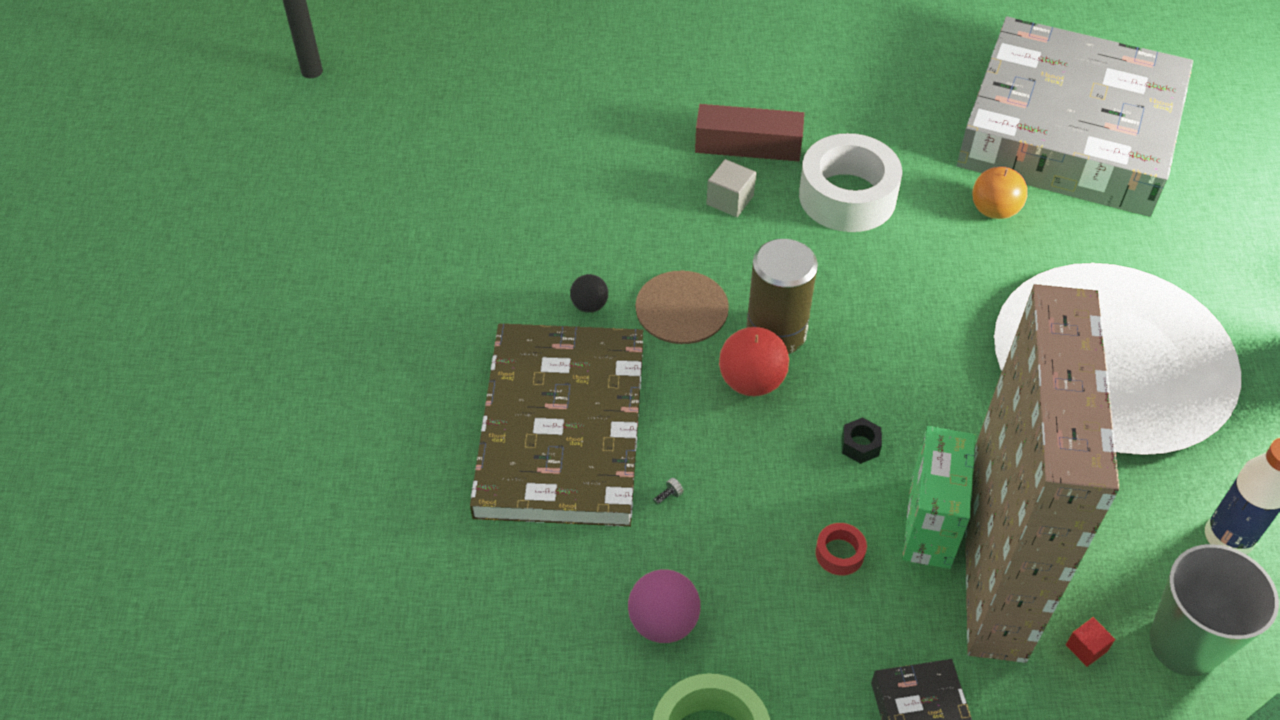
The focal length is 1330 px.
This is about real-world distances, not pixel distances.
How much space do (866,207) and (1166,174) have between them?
345mm

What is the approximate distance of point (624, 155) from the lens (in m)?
1.63

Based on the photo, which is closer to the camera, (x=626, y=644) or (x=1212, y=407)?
(x=626, y=644)

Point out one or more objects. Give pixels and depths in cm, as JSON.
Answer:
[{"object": "book", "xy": [560, 426], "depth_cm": 135.3}, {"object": "ball", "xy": [664, 606], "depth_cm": 118.8}]

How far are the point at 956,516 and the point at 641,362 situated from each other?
39.0 cm

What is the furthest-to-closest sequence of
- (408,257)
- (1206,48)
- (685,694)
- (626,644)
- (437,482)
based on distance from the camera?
(1206,48), (408,257), (437,482), (626,644), (685,694)

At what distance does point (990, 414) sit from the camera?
123.8 centimetres

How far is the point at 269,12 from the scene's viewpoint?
5.906ft

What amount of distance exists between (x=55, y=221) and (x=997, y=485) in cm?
111.0

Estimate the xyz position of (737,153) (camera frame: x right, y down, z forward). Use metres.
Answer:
(0.119, -0.252, 1.626)

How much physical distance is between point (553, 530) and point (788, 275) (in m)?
0.35

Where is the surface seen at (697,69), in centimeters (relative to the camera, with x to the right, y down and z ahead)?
(7.5, -37.8, 172.9)

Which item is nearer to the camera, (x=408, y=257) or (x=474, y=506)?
(x=474, y=506)

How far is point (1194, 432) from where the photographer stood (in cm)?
136.2

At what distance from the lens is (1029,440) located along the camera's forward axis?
3.479 ft

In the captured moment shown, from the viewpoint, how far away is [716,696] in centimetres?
117.0

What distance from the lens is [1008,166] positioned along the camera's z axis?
1.59m

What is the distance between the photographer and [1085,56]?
1.65 metres
